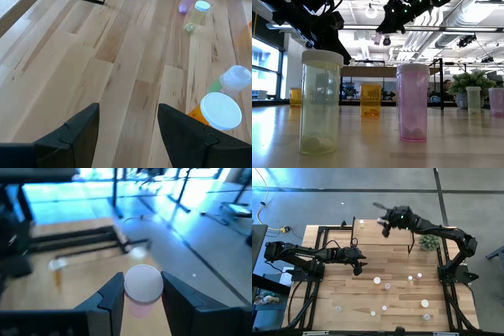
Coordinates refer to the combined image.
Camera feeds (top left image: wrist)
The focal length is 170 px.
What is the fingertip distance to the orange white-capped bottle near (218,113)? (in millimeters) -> 132 millimeters
